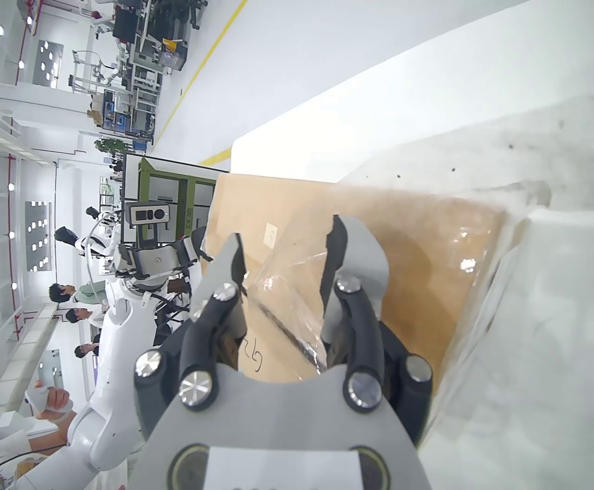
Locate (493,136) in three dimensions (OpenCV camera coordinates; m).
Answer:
(0.196, -0.096, 0.194)

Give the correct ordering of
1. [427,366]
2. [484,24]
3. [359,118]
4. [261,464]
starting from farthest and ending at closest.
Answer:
[359,118] > [484,24] > [427,366] > [261,464]

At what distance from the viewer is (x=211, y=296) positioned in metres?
0.084

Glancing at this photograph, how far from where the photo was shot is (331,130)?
14.30 inches

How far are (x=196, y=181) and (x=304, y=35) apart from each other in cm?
121.1

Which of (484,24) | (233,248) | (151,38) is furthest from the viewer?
(151,38)

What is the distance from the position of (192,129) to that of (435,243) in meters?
3.538

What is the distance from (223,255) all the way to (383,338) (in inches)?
2.96

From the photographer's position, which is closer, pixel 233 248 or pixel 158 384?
pixel 158 384

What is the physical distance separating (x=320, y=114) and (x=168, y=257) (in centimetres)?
34.8

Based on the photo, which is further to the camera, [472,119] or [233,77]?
[233,77]

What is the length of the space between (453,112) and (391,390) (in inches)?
10.97

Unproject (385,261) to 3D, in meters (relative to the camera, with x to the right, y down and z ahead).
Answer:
(0.040, 0.010, 0.090)

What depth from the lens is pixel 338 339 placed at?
7.7 centimetres

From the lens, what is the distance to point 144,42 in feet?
10.525

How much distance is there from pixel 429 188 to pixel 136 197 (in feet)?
6.084

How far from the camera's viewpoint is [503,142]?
0.188 metres

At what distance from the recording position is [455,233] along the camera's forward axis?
0.097 m

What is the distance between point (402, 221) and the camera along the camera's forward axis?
117mm

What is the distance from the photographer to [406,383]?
2.38 inches

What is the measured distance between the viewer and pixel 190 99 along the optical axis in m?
3.127

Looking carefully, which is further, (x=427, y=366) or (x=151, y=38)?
(x=151, y=38)

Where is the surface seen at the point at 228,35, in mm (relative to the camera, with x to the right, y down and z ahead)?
(-631, -2113, 2198)
